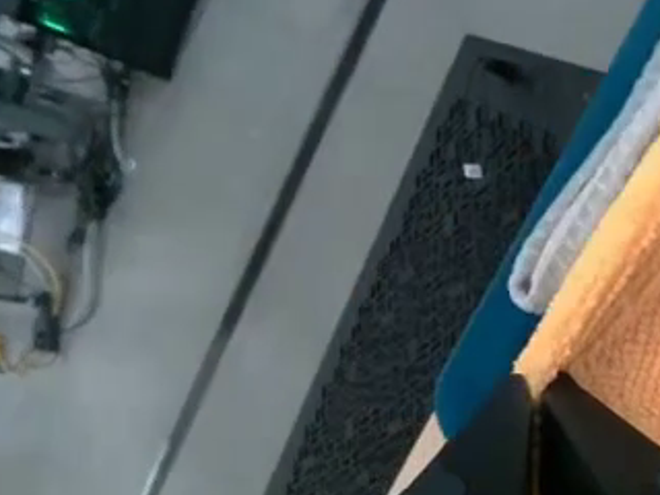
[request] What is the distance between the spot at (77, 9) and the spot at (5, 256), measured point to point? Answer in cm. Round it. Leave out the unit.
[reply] 109
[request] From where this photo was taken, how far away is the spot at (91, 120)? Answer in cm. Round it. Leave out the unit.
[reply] 276
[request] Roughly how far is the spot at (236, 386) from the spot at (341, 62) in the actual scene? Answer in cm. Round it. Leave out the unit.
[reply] 91
